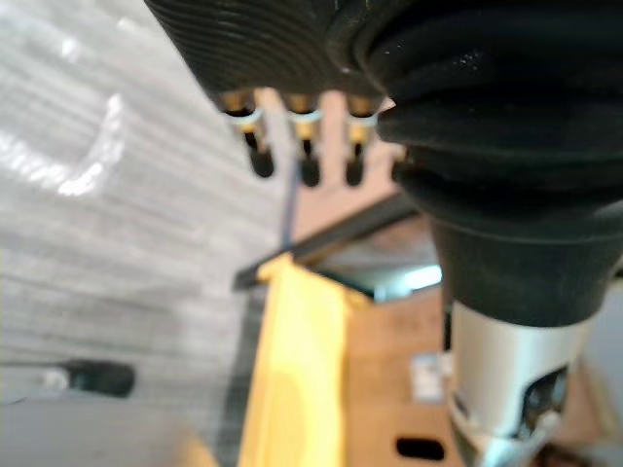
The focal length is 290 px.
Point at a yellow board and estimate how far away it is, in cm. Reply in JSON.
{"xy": [295, 428], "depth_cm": 44.3}
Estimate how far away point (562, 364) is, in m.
0.125
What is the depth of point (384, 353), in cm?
48.2
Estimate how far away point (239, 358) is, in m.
0.622
